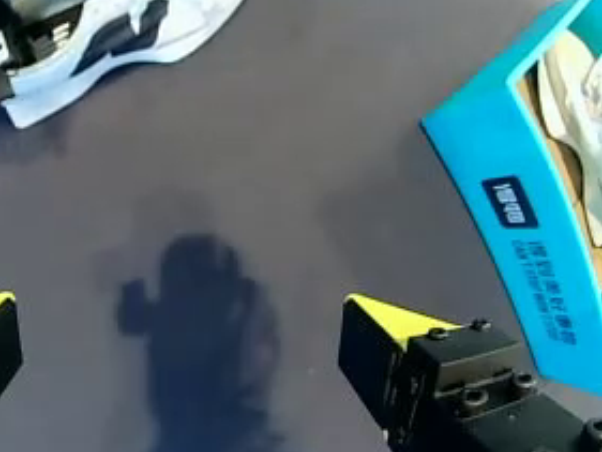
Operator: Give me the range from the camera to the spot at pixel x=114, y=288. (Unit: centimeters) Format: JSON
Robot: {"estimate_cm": 36.8}
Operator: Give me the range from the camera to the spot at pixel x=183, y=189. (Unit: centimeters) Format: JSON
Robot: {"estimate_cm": 38.3}
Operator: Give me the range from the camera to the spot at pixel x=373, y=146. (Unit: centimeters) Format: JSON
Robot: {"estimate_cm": 43.2}
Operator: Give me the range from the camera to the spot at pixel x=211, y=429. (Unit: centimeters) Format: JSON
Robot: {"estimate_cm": 39.6}
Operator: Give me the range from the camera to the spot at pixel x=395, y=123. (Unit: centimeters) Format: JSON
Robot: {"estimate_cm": 43.9}
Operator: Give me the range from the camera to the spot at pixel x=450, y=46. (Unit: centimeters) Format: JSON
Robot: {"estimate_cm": 46.0}
